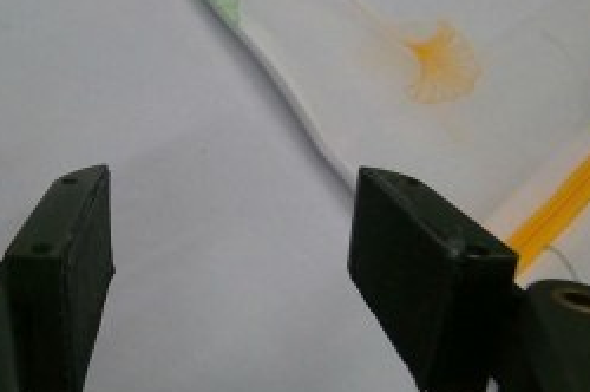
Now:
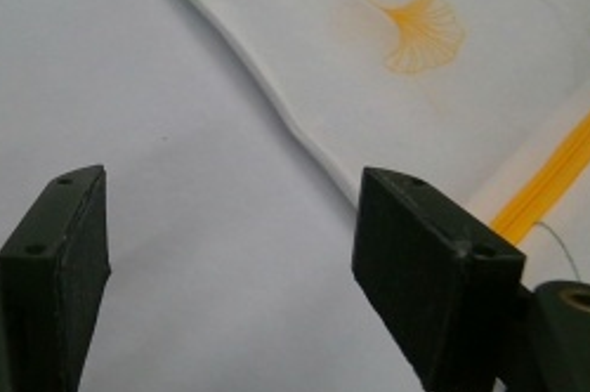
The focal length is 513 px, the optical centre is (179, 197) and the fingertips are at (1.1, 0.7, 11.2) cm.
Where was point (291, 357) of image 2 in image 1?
[299, 361]
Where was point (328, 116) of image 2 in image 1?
[354, 138]
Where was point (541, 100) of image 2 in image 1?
[552, 133]
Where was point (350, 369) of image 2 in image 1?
[356, 375]
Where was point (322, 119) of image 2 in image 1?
[349, 141]
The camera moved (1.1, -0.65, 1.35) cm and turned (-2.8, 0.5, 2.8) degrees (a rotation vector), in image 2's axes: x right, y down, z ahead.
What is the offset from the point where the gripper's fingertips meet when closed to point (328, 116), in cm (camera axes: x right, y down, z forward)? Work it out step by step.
Same point in image 1: (354, 138)
Lens distortion: small
Without the rotation = (354, 138) rotated by (2.8, -0.5, -2.8) degrees = (347, 104)
Parallax in x = 347 - 328 = 19 px
Pixels from centre = 347 - 179 = 168 px
Depth = (focal length * move right - pixels from centre * move ahead) / parallax = (513 * 1.1 - 168 * 1.35) / 19 = (564.3 - 226.8) / 19 = 337.5 / 19 = 17.8 cm
Right of the camera = (x - centre x) * depth / focal length = (328 - 179) * 17.8 / 513 = 5.2 cm
Down from the camera = (y - centre y) * depth / focal length = (116 - 197) * 17.8 / 513 = -2.8 cm
From the fingertips = (right, down, depth) - fingertips = (5.2, -2.8, 17.8) - (1.1, 0.7, 11.2) = (4.1, -3.5, 6.6) cm
Between the fingers? no
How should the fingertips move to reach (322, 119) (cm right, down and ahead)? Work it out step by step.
Same point in image 1: (349, 141)
Lens distortion: small
Without the rotation = (349, 141) rotated by (2.8, -0.5, -2.8) degrees = (342, 107)
Parallax in x = 342 - 322 = 20 px
Pixels from centre = 342 - 179 = 163 px
Depth = (focal length * move right - pixels from centre * move ahead) / parallax = (513 * 1.1 - 163 * 1.35) / 20 = (564.3 - 220.05) / 20 = 344.25 / 20 = 17.2 cm
Right of the camera = (x - centre x) * depth / focal length = (322 - 179) * 17.2 / 513 = 4.8 cm
Down from the camera = (y - centre y) * depth / focal length = (119 - 197) * 17.2 / 513 = -2.6 cm
From the fingertips = (right, down, depth) - fingertips = (4.8, -2.6, 17.2) - (1.1, 0.7, 11.2) = (3.7, -3.3, 6.0) cm
Between the fingers? no
